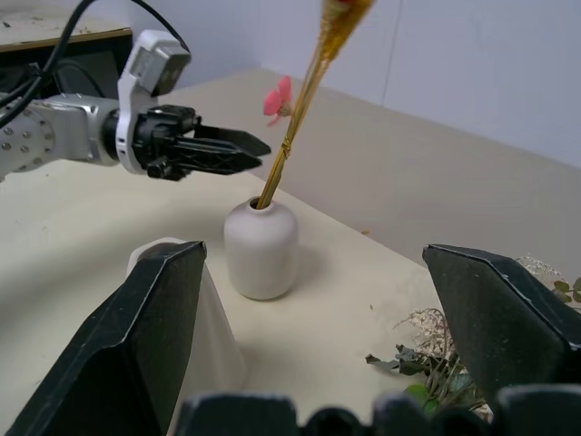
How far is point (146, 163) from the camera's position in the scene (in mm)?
310

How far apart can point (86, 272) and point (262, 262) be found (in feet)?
0.675

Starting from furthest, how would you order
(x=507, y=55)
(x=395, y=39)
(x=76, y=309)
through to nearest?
1. (x=395, y=39)
2. (x=507, y=55)
3. (x=76, y=309)

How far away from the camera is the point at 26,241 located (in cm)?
42.4

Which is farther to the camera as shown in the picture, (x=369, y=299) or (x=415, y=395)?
(x=369, y=299)

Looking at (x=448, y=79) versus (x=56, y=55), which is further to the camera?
(x=448, y=79)

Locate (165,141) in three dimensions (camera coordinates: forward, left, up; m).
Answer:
(0.296, 0.100, 0.062)

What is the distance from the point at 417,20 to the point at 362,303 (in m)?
0.590

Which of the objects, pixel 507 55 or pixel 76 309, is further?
pixel 507 55

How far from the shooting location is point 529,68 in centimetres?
59.1

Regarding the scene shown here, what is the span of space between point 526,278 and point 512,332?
0.011 meters

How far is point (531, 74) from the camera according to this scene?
59.3 centimetres

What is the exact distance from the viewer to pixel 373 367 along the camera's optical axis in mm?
310

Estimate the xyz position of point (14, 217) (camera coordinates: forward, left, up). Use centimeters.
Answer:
(46.0, 35.1, -0.1)

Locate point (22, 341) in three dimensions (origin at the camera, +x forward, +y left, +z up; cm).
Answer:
(32.1, 23.9, -11.3)

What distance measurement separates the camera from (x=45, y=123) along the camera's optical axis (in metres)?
0.299

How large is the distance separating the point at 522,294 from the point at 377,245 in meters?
0.377

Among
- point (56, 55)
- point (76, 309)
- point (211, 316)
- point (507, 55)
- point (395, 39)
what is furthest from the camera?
point (395, 39)

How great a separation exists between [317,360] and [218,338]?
0.117 m

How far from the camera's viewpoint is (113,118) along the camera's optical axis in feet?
1.029

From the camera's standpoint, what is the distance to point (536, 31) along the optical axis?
1.852 feet

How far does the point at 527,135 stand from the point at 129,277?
0.744 meters

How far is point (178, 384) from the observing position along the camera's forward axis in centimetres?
7.7
